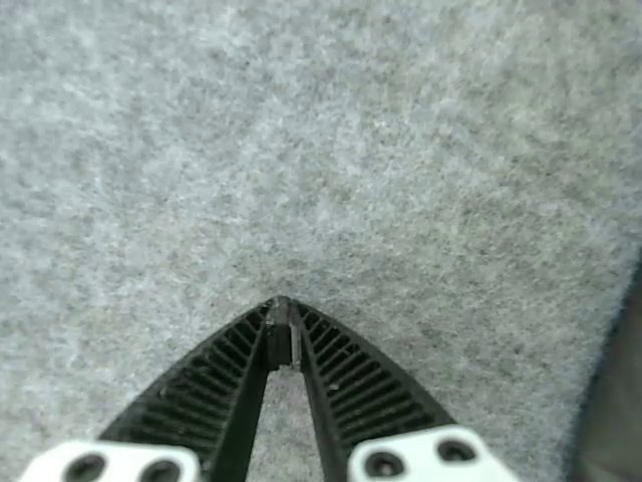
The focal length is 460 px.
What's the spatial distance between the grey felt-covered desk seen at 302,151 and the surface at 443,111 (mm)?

35mm.

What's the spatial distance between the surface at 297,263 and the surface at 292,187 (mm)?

20mm.

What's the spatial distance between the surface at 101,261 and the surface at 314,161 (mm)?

60mm.

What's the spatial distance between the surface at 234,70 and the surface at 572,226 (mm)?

93mm.

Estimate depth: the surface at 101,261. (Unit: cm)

11.7cm.

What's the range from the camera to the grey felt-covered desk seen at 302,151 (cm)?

11.2cm.

